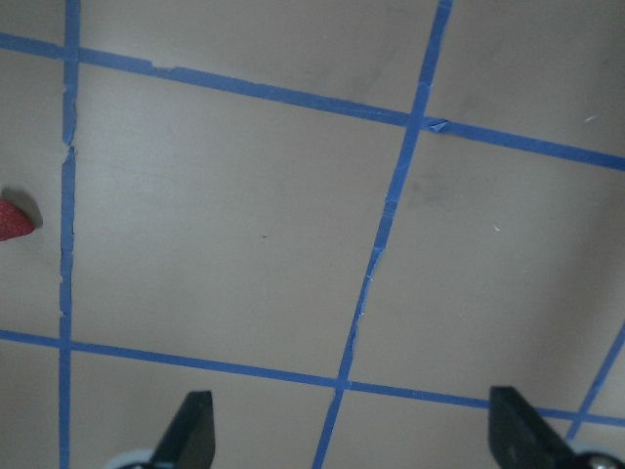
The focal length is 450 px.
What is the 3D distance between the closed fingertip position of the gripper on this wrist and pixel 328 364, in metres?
0.25

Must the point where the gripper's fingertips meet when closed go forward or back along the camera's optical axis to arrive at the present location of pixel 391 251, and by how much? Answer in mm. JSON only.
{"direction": "forward", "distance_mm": 205}

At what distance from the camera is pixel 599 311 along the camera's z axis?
15.42 inches

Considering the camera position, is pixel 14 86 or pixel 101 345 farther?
pixel 101 345

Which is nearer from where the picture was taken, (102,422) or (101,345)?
(101,345)

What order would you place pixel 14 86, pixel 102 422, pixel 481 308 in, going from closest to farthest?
pixel 14 86
pixel 481 308
pixel 102 422

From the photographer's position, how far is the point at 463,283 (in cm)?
37.8

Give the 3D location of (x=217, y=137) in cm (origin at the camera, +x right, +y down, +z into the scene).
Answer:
(-7.0, -7.1, 32.9)

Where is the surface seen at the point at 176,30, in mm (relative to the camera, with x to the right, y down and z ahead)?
(-92, -137, 303)

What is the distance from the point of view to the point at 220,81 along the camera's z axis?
31.5cm

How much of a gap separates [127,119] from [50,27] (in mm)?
74

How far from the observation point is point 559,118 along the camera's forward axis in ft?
1.09

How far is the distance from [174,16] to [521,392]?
0.42 meters

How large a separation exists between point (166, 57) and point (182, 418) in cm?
25.9

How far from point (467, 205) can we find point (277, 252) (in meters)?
0.15

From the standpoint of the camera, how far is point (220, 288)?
1.223 ft

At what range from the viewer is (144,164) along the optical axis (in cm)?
33.4

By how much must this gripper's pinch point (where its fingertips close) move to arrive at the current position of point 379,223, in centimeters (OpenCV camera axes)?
(3.9, -6.8, 19.6)

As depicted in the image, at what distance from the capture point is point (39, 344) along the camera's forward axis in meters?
0.39

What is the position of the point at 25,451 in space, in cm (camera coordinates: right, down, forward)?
(-27.4, 20.6, 42.8)

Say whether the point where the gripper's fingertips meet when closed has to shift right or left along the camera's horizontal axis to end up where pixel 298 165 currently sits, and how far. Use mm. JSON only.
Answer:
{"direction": "left", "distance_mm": 24}

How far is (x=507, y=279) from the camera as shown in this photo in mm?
378

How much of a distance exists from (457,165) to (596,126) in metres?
0.10

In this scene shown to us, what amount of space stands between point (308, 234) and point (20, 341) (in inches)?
10.37

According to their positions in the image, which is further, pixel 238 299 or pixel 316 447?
pixel 316 447

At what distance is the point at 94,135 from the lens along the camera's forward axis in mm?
326

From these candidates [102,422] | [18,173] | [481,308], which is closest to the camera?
[18,173]
